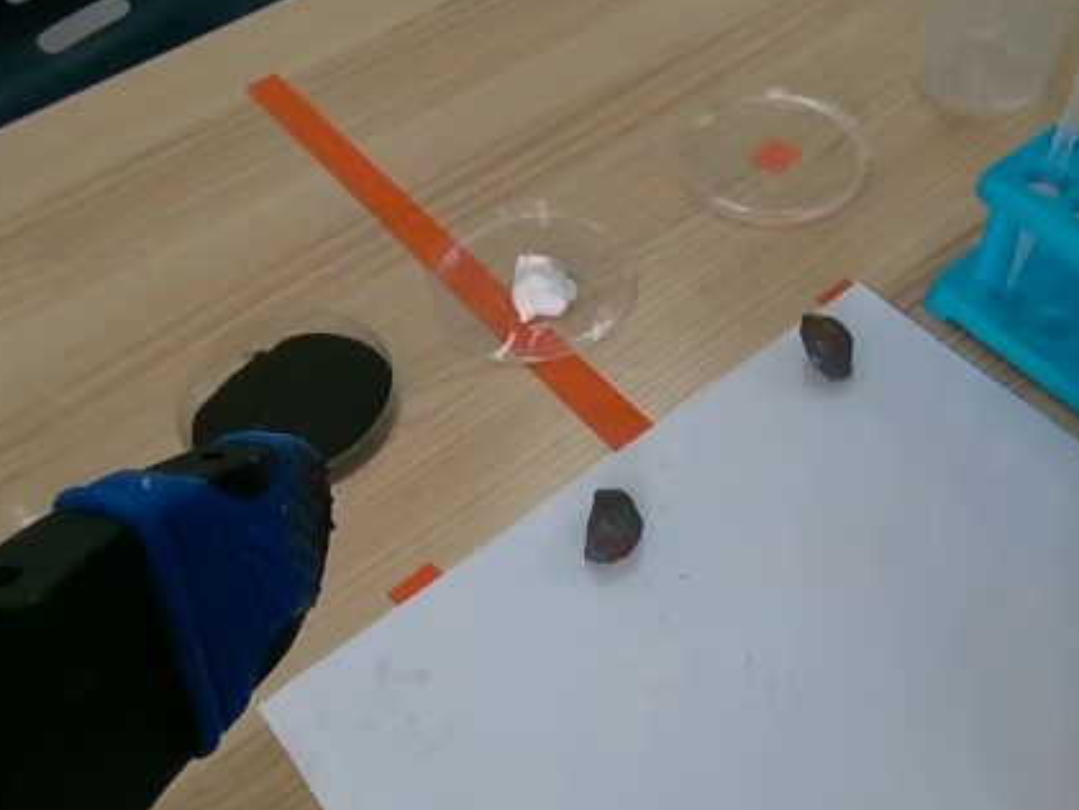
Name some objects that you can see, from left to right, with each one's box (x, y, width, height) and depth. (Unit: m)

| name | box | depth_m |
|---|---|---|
| clear petri dish | [177, 313, 218, 166] | 0.420 |
| black powder | [192, 333, 200, 131] | 0.416 |
| orange tape strip | [249, 77, 402, 374] | 0.418 |
| clear petri dish | [431, 200, 205, 164] | 0.450 |
| white powder chunk | [513, 254, 64, 69] | 0.428 |
| dark brown rock | [584, 490, 59, 74] | 0.357 |
| clear petri dish | [679, 87, 190, 139] | 0.491 |
| dark brown rock | [800, 313, 53, 69] | 0.399 |

